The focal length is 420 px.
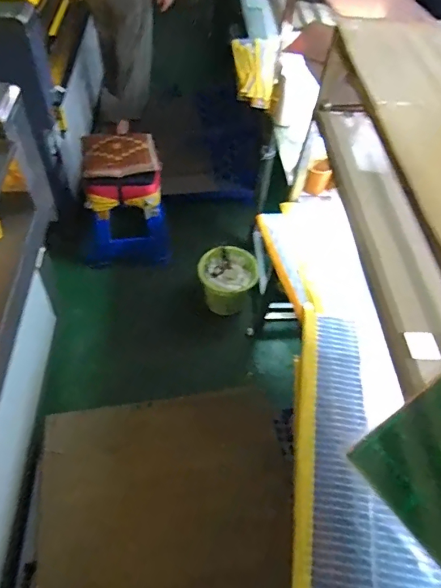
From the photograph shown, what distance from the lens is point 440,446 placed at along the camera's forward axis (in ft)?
2.479

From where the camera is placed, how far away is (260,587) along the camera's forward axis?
1.160 metres

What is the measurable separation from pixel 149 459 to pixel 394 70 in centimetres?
134.4

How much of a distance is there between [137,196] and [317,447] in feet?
4.483

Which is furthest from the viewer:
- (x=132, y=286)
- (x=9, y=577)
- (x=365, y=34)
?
(x=132, y=286)

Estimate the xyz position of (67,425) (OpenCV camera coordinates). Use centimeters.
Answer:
(-54.1, 46.6, 150.4)

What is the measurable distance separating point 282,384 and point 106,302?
3.079ft

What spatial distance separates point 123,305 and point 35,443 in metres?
0.758

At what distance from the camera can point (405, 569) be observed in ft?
2.564

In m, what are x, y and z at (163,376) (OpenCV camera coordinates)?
(-0.271, 0.395, 2.022)

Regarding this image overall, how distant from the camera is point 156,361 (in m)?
2.038

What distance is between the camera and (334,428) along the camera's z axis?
91.4 cm

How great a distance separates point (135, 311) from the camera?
6.833ft

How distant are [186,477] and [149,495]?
0.132 m

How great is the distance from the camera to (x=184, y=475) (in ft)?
4.584

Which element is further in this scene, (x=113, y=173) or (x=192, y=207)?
(x=192, y=207)

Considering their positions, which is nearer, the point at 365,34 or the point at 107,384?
the point at 365,34

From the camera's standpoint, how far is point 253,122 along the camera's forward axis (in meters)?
2.435

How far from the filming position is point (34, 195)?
122.9cm

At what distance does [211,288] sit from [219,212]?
0.468 metres

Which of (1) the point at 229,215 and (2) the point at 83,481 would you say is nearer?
(2) the point at 83,481

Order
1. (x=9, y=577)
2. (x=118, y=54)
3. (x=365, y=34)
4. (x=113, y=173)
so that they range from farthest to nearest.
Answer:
(x=118, y=54) → (x=113, y=173) → (x=9, y=577) → (x=365, y=34)

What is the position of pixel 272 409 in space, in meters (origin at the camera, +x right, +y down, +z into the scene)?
(0.181, 0.405, 1.486)
